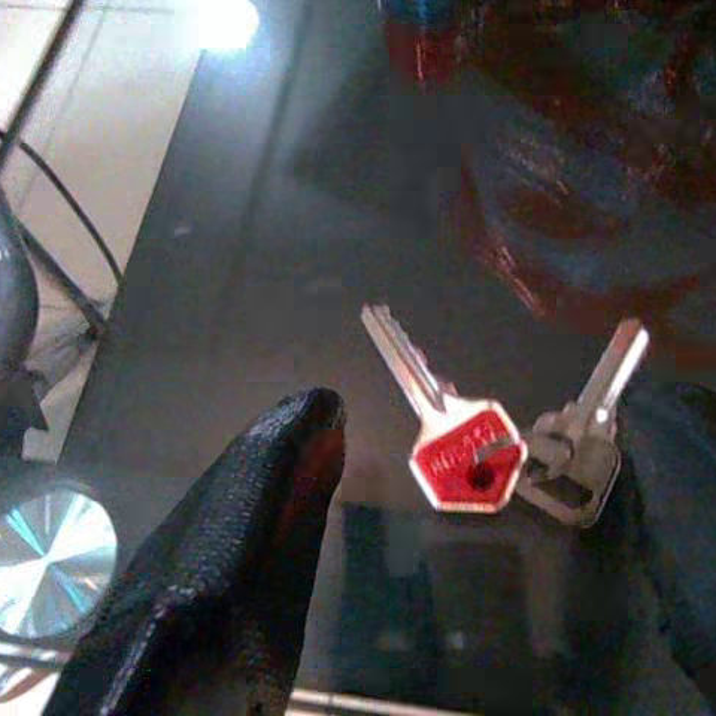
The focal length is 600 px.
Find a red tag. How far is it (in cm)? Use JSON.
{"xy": [461, 481], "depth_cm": 10.8}
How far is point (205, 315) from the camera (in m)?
0.17
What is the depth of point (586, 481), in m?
0.12
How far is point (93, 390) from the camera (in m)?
0.17
